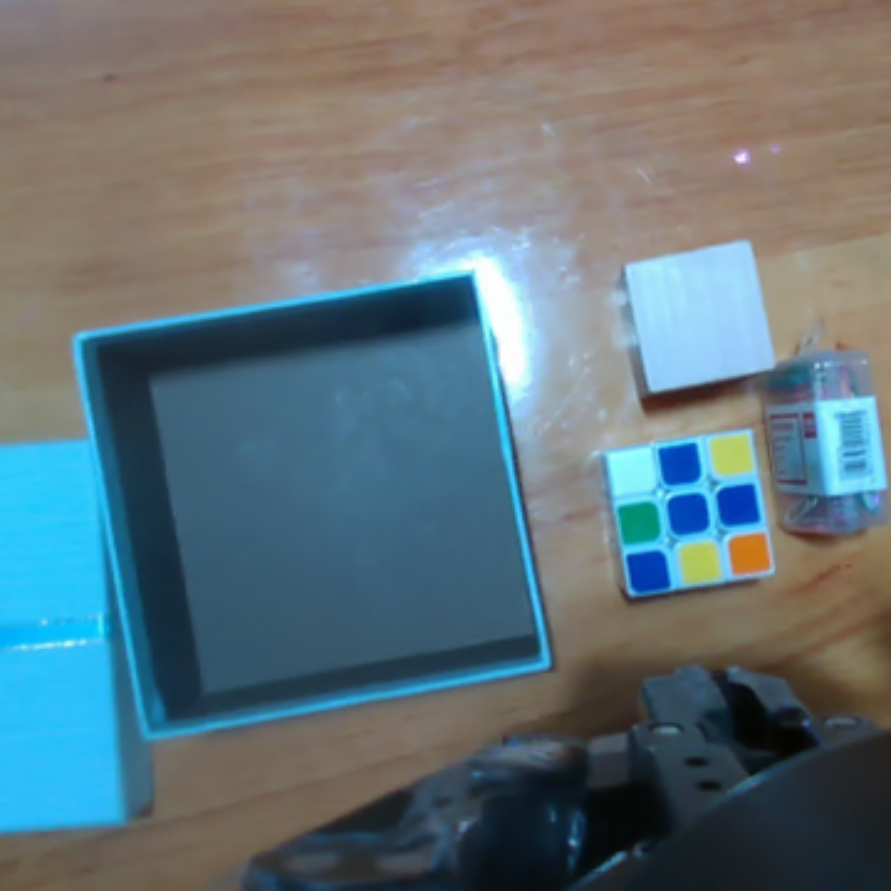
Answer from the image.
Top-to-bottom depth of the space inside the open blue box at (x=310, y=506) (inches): 2.7
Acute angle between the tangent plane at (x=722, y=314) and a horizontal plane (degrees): 1
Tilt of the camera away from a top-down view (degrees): 4
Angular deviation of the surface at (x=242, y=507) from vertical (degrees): 89
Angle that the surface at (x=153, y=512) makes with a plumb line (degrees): 1
